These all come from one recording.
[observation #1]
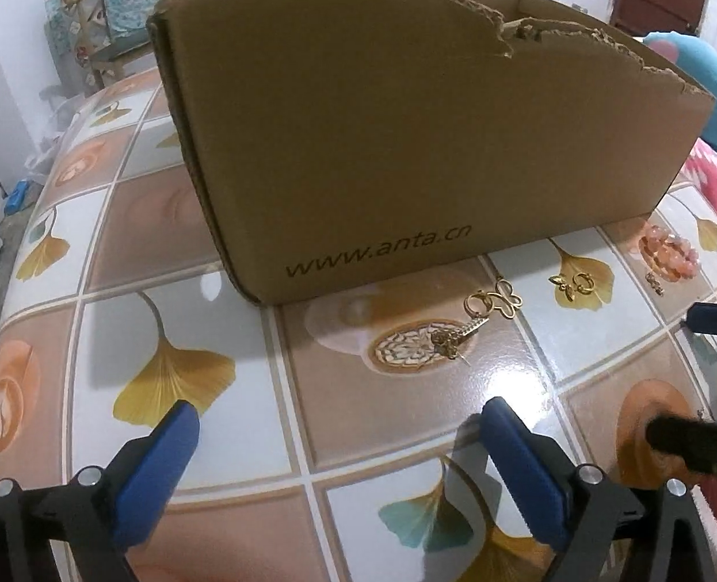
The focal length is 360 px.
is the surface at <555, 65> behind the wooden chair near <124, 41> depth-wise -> No.
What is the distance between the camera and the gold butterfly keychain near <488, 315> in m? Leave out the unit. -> 0.140
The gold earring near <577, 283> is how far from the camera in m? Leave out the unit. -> 0.153
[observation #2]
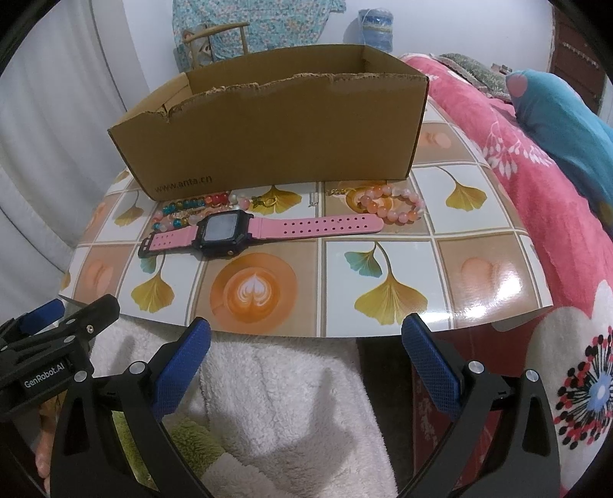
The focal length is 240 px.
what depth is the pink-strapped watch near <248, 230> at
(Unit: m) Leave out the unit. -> 0.183
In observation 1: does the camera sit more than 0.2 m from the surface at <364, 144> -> No.
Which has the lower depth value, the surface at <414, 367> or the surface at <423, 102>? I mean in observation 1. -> surface at <423, 102>
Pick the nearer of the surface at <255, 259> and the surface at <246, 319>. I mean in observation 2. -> surface at <246, 319>
